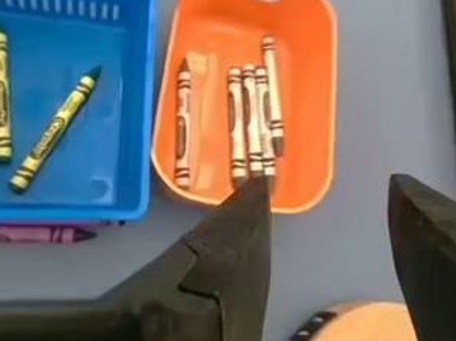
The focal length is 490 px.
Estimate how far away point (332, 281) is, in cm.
33.1
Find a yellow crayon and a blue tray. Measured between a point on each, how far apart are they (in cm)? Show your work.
Yellow crayon: pixel (76, 100), depth ≈ 29.8 cm
Blue tray: pixel (68, 0), depth ≈ 30.7 cm
Gap across the image ≈ 6.4 cm
Depth gap = 30.7 − 29.8 = 0.9 cm
Total distance = √(gap across the image² + depth gap²) = √(6.4² + 0.9²) = 6.5 cm
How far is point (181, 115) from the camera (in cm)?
32.0
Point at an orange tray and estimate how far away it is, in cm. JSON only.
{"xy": [243, 2], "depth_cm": 34.3}
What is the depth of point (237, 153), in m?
0.325
